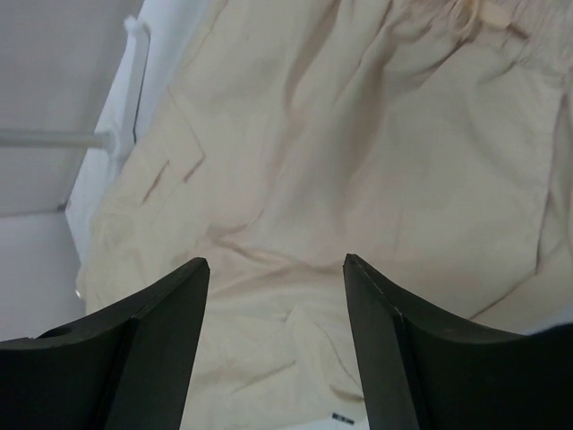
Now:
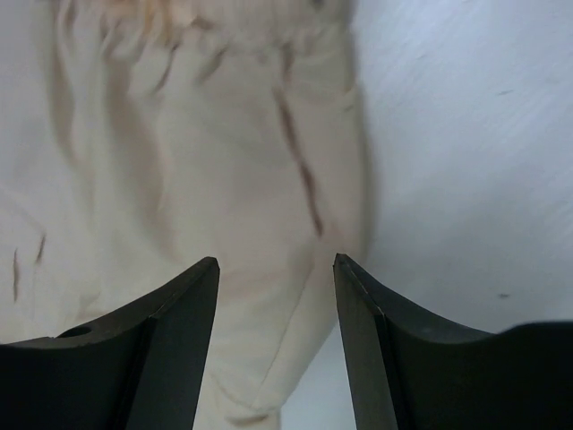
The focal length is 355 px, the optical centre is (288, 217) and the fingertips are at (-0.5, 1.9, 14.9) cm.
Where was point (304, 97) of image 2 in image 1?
out of view
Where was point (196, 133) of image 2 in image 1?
[440, 125]
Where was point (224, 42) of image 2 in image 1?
[526, 53]
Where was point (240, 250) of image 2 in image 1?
[420, 244]
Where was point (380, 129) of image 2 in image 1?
out of view
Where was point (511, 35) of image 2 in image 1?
out of view
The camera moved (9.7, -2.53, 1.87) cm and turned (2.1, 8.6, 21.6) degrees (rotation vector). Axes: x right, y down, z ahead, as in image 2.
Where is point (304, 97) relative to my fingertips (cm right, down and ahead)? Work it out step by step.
Match in image 1: out of view, so can't triangulate
Depth by eye: about 20.1 cm
Right of the camera = (x - centre x) * depth / focal length = (304 - 288) * 20.1 / 355 = 0.9 cm
Down from the camera = (y - centre y) * depth / focal length = (97 - 217) * 20.1 / 355 = -6.8 cm
Offset = (right, down, depth) - fingertips = (0.9, -6.8, 20.1) - (-0.5, 1.9, 14.9) = (1.4, -8.7, 5.2) cm
If I closed now, would that point be between the fingertips? no
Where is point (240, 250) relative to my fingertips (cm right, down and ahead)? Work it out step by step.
Match in image 1: (420, 244)
Lens distortion: small
Corrected for the turn = (420, 244) rotated by (-2.1, -8.6, -21.6) degrees = (366, 217)
Shift in x = 366 - 240 = 126 px
Pixels from centre = 366 - 288 = 78 px
Depth = (focal length * move right - pixels from centre * move ahead) / shift = (355 * 9.7 - 78 * 1.87) / 126 = (3443.5 - 145.86) / 126 = 3297.64 / 126 = 26.2 cm
Right of the camera = (x - centre x) * depth / focal length = (240 - 288) * 26.2 / 355 = -3.5 cm
Down from the camera = (y - centre y) * depth / focal length = (250 - 217) * 26.2 / 355 = 2.4 cm
Offset = (right, down, depth) - fingertips = (-3.5, 2.4, 26.2) - (-0.5, 1.9, 14.9) = (-3.0, 0.5, 11.3) cm
If I closed now, would that point be between the fingertips? no
